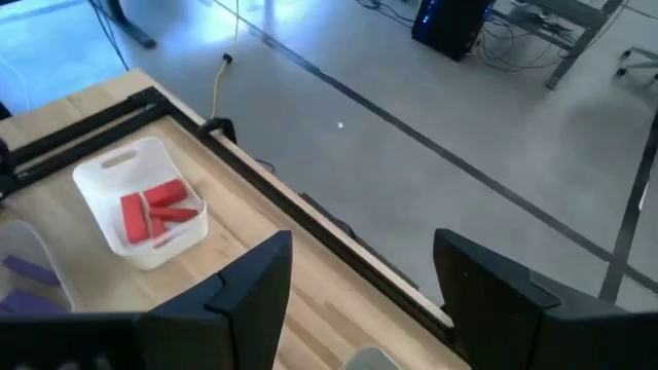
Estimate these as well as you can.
**Question:** How far is the spot at pixel (217,73) from where the picture was taken? I need it in m. Reply in plain English.
**Answer:** Measured from the camera, the spot at pixel (217,73) is 2.21 m away.

**Question:** How far is the spot at pixel (351,344) from where the picture was taken? I need it in m. Reply in plain English.
**Answer:** Measured from the camera, the spot at pixel (351,344) is 0.50 m away.

**Question:** How far is the spot at pixel (63,60) from where the picture was taken? I need it in m. Reply in plain English.
**Answer:** Measured from the camera, the spot at pixel (63,60) is 2.06 m away.

**Question:** How far is the spot at pixel (143,42) from where the picture was taken? I need it in m. Reply in plain English.
**Answer:** Measured from the camera, the spot at pixel (143,42) is 2.28 m away.

